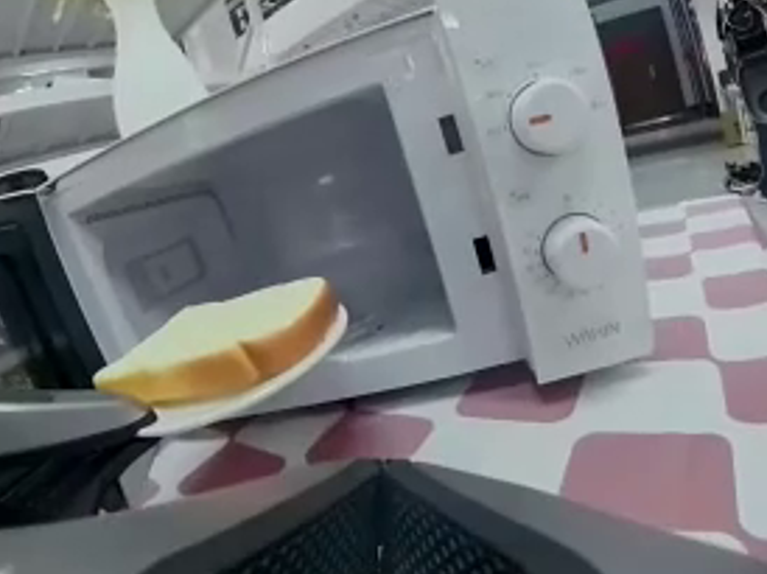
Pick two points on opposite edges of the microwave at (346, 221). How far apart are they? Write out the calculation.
Actual size: about 23.5 cm
Edge pixels: (301, 57), (394, 391)
Size in the image = sqrt((394 - 301)^2 + (391 - 57)^2) = 347 px
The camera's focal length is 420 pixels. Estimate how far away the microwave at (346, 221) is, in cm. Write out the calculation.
Depth = focal length * actual size / size in the image = 420 * 23.5 / 347 = 28.4 cm
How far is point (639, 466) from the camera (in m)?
0.180
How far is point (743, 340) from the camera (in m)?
0.236
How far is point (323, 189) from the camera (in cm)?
53.7
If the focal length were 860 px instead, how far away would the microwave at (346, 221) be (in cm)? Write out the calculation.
Depth = focal length * actual size / size in the image = 860 * 23.5 / 347 = 58.2 cm
